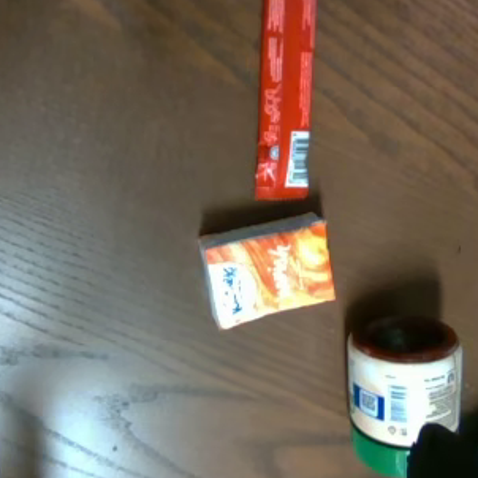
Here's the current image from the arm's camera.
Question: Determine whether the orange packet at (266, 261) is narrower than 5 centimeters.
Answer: nope

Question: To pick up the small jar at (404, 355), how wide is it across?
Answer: approximately 6.3 centimeters

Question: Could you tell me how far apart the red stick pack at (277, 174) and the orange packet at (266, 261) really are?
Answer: approximately 5.3 centimeters

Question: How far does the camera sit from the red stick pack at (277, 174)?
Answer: approximately 30.3 centimeters

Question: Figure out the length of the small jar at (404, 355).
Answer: approximately 9.9 centimeters

